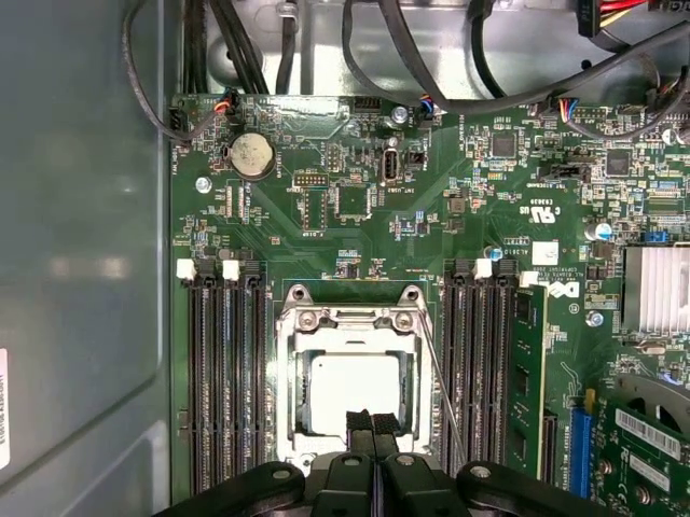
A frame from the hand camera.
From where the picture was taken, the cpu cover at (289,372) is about 20.8 cm away.
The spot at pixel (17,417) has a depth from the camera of 11.1 cm.
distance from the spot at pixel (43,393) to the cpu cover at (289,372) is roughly 10.7 cm
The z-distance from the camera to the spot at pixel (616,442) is 18.6 cm.
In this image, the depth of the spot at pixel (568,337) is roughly 21.4 cm.
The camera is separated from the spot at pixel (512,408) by 20.5 cm.
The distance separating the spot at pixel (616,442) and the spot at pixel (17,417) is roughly 22.2 cm.
